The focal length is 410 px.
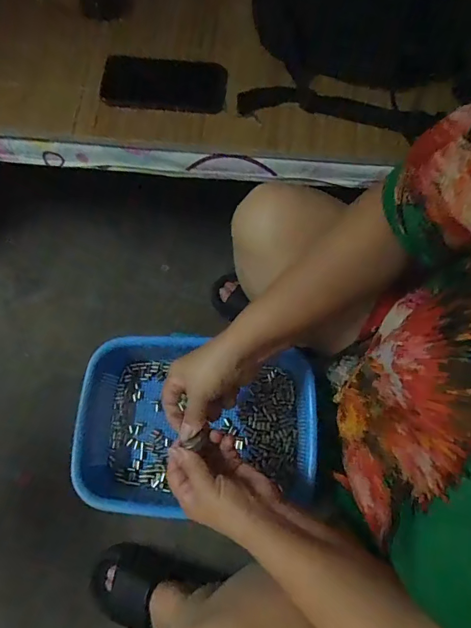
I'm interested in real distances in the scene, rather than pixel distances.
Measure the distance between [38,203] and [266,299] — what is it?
2.160 feet

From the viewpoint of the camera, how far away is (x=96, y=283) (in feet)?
2.997

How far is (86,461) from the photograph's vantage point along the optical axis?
1.782 feet

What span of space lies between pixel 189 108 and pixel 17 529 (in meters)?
0.896

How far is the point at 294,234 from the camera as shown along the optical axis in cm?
42.1

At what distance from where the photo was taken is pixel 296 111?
0.548 m

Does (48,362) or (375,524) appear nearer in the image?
(375,524)

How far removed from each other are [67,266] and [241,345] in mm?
641

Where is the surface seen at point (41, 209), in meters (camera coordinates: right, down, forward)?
(-0.406, -0.218, 0.852)

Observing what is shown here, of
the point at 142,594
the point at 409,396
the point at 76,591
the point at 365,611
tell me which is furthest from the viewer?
the point at 76,591

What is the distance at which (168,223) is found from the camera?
0.835 meters

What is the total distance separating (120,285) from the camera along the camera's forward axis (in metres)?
0.918

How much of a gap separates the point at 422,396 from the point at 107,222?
28.98 inches

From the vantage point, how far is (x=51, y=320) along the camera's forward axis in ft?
3.044

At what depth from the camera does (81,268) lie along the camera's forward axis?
899mm

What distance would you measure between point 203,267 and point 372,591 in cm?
67.6

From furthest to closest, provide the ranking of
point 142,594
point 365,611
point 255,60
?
point 142,594 > point 255,60 > point 365,611

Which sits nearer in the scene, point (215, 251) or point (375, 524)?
point (375, 524)

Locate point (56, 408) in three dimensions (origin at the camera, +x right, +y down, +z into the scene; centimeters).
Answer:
(-41.1, 21.7, 93.7)

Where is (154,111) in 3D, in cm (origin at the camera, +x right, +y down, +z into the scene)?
(-11.3, -28.3, 56.9)

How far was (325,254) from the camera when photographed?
0.411 m

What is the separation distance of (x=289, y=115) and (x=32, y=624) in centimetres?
104.9
